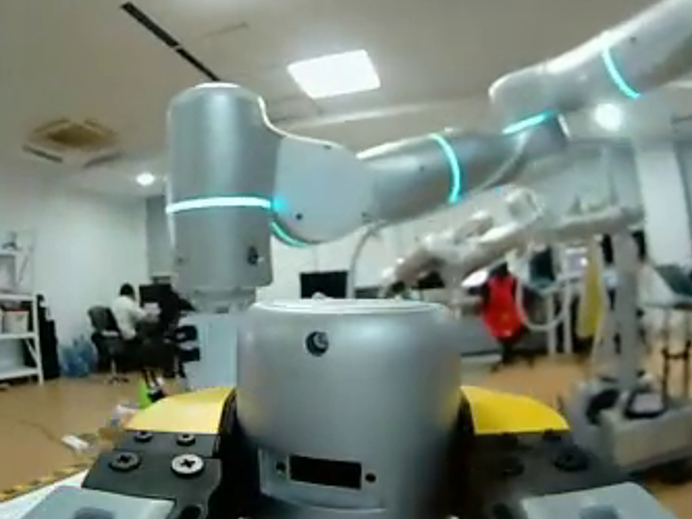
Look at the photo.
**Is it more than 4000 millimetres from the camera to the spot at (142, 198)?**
yes

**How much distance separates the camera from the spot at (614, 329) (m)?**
1.814 metres

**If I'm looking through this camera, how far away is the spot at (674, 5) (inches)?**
12.9 inches

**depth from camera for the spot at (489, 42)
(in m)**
2.820 metres

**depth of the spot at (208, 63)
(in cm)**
284.9 centimetres

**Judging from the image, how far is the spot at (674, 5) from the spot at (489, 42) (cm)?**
289.2 centimetres

